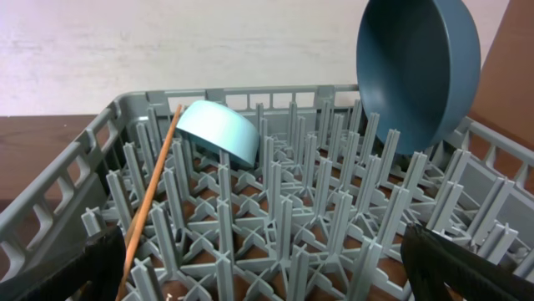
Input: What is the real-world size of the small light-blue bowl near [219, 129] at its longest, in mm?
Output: 100 mm.
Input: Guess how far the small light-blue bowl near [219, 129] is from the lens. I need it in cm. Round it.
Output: 31 cm.
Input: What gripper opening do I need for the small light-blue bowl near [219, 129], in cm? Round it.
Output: 6 cm.
